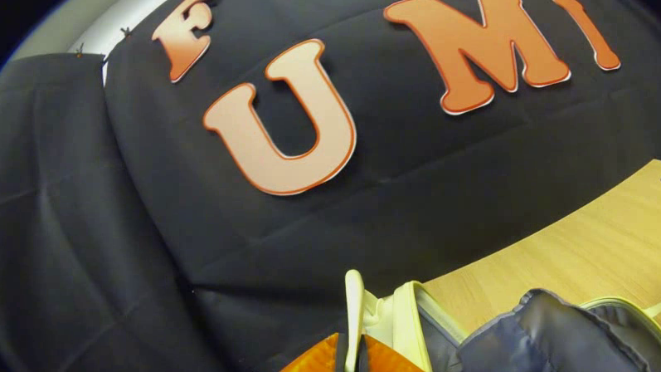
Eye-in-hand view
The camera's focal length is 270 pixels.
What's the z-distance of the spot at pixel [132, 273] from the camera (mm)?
approx. 507 mm
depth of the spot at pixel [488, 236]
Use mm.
approx. 582 mm
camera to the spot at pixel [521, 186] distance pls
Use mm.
approx. 529 mm
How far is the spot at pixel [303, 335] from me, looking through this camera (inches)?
approx. 27 in
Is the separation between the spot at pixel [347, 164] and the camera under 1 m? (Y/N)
Y
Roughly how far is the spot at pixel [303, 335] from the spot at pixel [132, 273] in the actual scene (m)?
approx. 0.55 m
